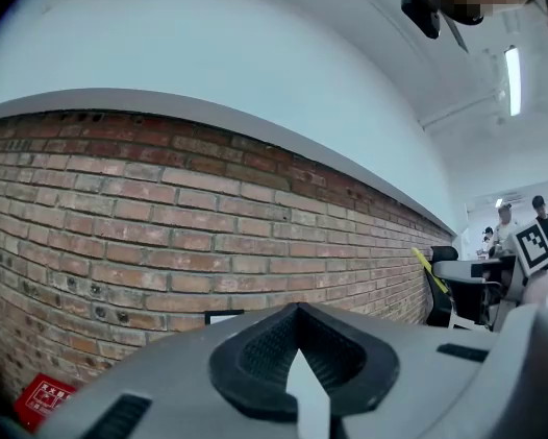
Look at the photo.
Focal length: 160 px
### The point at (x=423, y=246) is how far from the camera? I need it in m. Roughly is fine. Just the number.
1.04

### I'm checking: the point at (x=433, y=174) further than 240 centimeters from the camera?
no

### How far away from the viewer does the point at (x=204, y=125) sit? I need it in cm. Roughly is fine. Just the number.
48

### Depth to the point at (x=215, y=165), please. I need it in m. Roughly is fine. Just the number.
0.47

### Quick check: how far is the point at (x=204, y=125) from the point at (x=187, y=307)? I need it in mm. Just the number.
564

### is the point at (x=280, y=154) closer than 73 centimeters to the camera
yes

